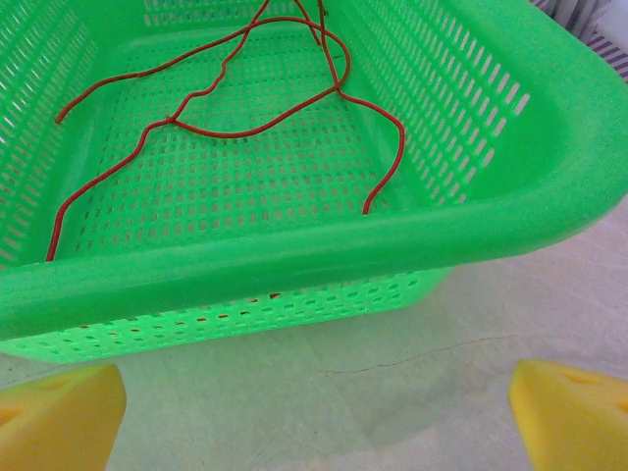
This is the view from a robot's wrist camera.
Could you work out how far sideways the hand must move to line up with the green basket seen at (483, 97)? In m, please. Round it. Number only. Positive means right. +0.07
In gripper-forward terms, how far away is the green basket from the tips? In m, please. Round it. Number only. 0.10
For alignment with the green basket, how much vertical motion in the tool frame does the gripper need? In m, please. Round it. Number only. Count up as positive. +0.05
